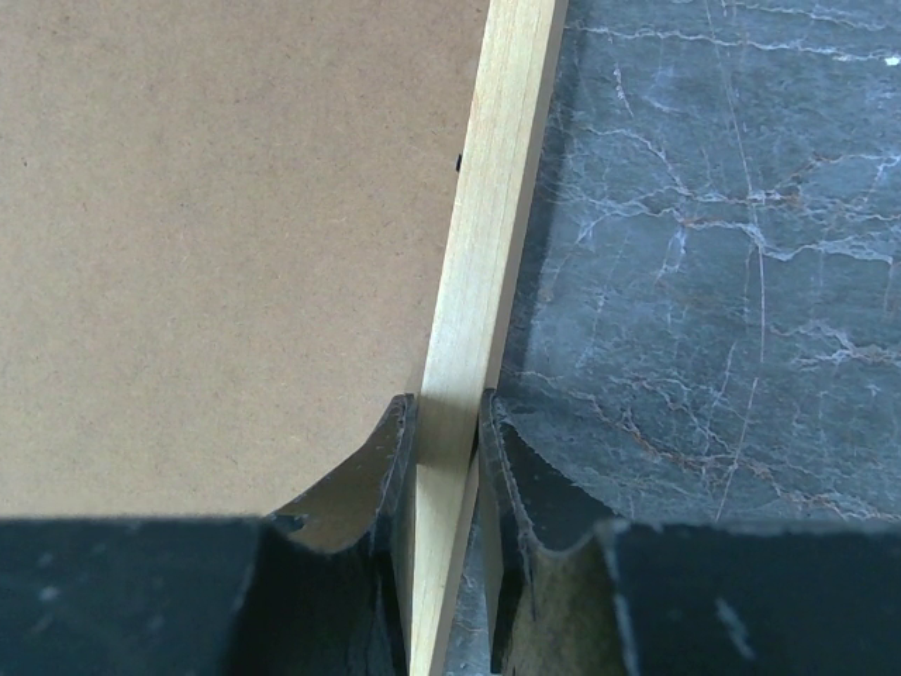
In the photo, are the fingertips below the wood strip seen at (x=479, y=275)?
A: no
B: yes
B
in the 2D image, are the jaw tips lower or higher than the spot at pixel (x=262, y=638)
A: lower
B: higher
B
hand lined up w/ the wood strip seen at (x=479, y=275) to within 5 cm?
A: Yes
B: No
A
